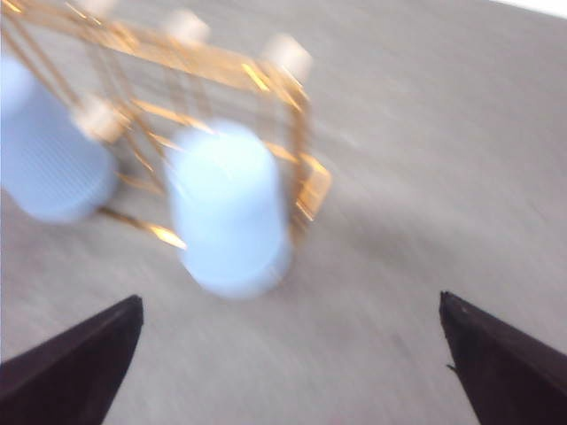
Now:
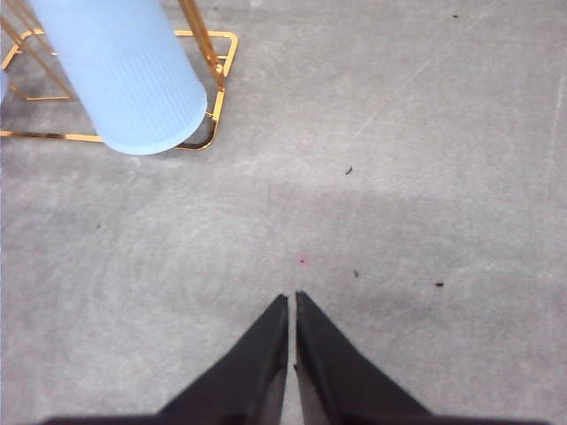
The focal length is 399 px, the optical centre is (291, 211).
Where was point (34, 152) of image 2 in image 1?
[119, 236]
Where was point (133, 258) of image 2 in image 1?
[183, 385]
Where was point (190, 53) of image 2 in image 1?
[284, 177]
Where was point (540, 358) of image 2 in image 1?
out of view
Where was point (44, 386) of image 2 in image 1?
out of view
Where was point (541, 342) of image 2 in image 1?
out of view
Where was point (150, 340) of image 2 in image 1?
out of view
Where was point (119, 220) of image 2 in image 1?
[179, 337]
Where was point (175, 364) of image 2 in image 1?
out of view
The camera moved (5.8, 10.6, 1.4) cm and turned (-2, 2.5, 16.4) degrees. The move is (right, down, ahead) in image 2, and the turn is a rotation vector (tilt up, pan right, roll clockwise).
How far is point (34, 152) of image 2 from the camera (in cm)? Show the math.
Match in image 1: (119, 236)
Lens distortion: small
Corrected for the turn = (119, 236) rotated by (2, -2.5, -16.4) degrees = (111, 273)
Disparity in y = 273 - 152 = 121 px
Pixels from centre = 273 - 211 = 62 px
Depth = (focal length * move down - pixels from centre * move ahead) / disparity = (399 * 10.6 - 62 * 1.4) / 121 = (4229.4 - 86.8) / 121 = 4142.6 / 121 = 34.2 cm
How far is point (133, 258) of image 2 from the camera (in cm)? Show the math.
Match in image 1: (183, 385)
Lens distortion: small
Corrected for the turn = (183, 385) rotated by (2, -2.5, -16.4) degrees = (218, 396)
Disparity in y = 396 - 258 = 138 px
Pixels from centre = 396 - 211 = 185 px
Depth = (focal length * move down - pixels from centre * move ahead) / disparity = (399 * 10.6 - 185 * 1.4) / 138 = (4229.4 - 259) / 138 = 3970.4 / 138 = 28.8 cm
